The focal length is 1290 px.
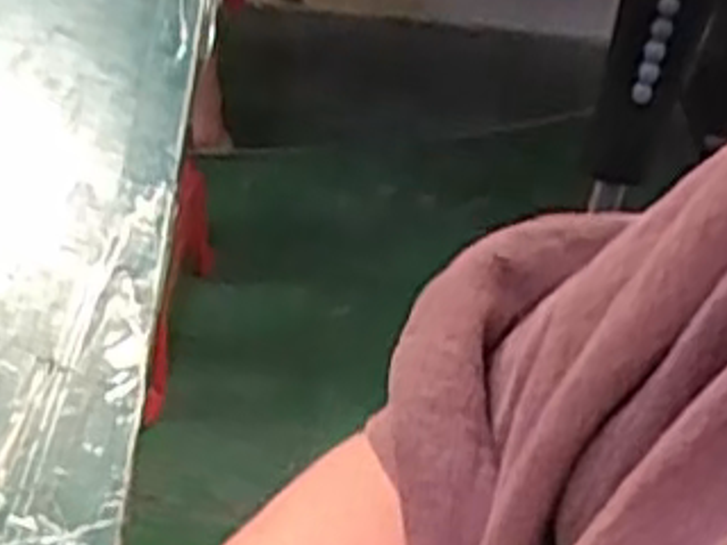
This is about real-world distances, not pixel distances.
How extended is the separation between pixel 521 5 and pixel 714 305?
2356mm

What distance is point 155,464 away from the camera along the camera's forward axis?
1.415 meters

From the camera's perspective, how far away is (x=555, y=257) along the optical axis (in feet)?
1.156

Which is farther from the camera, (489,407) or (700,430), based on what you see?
(489,407)

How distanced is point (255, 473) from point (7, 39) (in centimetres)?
86.7

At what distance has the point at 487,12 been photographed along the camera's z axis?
7.990ft

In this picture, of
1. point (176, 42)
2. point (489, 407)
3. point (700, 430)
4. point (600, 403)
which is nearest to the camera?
point (700, 430)

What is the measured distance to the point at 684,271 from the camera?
0.229 meters

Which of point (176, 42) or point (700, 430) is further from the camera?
point (176, 42)

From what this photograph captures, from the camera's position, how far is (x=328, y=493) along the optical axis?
1.044ft

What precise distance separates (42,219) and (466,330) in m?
0.242

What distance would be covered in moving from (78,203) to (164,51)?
143mm

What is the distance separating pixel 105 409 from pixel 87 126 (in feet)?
0.587

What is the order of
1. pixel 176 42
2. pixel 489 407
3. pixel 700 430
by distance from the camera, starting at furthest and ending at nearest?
pixel 176 42 > pixel 489 407 > pixel 700 430

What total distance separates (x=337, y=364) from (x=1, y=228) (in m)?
1.024

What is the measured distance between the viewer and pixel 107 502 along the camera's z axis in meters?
0.397

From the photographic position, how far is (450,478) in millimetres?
296

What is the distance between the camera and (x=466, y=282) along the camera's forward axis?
1.098 ft

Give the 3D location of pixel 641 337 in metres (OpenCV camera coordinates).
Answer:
(0.049, 0.012, 0.232)

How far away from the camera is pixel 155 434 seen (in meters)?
1.456

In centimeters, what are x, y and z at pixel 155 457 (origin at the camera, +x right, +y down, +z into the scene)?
(-23.3, 20.7, 142.4)

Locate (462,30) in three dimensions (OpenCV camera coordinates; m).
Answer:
(0.181, -0.450, 2.462)
